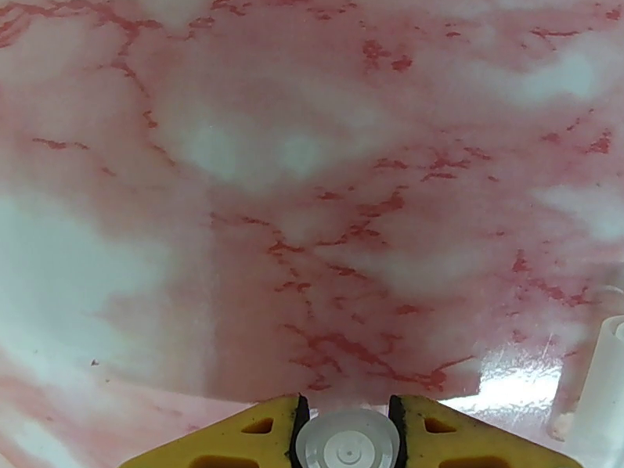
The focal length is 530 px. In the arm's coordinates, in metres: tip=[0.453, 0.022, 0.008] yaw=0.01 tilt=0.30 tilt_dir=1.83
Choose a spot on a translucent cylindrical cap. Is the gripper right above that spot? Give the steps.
Translucent cylindrical cap: pixel (348, 450)
Where the gripper would land: (319, 401)
Offset right in the image ≈ 0.006 m
Offset up in the image ≈ 0.007 m, ignoring height (the point only appears below the landing spot because of the viewpoint)
Image right, in the arm's axes = (cos(yaw), sin(yaw)) = (cos(0.01), sin(0.01)) = (1.000, 0.010)
Image up, in the arm's axes = (-sin(yaw), cos(yaw)) = (-0.010, 1.000)
Move = offset right * image right + offset up * image up = 0.006 * (1.000, 0.010) + 0.007 * (-0.010, 1.000) = (0.006, 0.007) m
Target = tip + move = (0.453, 0.022) + (0.006, 0.007) = (0.459, 0.029) m
Length of the move = sqrt(0.006^2 + 0.007^2) = 0.009 m
Lined up (within 0.02 m)? 0.009 < 0.02, so yes
